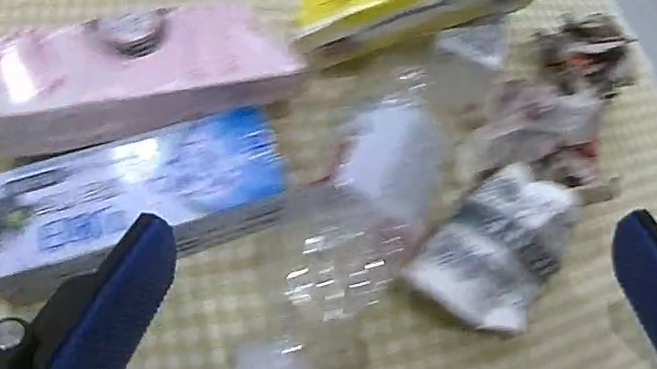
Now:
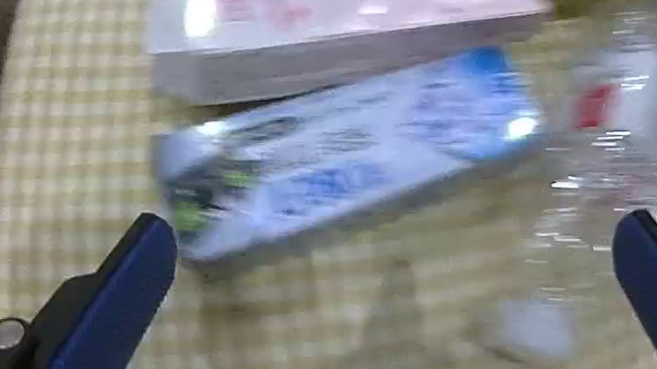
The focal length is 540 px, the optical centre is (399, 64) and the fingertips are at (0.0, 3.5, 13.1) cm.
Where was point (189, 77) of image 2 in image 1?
out of view
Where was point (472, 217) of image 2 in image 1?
[240, 262]
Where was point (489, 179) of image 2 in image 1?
[254, 228]
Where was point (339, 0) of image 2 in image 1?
[95, 71]
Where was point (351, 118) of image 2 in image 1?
[112, 171]
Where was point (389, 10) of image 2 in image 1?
[140, 78]
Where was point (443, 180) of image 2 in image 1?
[186, 228]
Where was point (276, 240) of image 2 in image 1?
[40, 272]
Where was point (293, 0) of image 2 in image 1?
[56, 72]
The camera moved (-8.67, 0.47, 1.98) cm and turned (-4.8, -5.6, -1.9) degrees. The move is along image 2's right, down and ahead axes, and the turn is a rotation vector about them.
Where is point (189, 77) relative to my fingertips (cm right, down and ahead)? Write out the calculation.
In image 1: out of view, so can't triangulate
Depth ≈ 17.1 cm
Right of the camera ≈ -7.0 cm
Down from the camera ≈ 0.4 cm
Offset = (right, down, depth) − fingertips = (-7.0, 0.4, 17.1) − (0.0, 3.5, 13.1) = (-7.0, -3.1, 4.0) cm
Between the fingers? no
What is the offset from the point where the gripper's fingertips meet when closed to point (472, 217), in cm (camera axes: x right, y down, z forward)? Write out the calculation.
In image 1: (240, 262)
Lens distortion: too large to triangulate
Depth ≈ 22.7 cm
Right of the camera ≈ 3.2 cm
Down from the camera ≈ 6.7 cm
Offset = (right, down, depth) − fingertips = (3.2, 6.7, 22.7) − (0.0, 3.5, 13.1) = (3.2, 3.2, 9.6) cm
Between the fingers? no
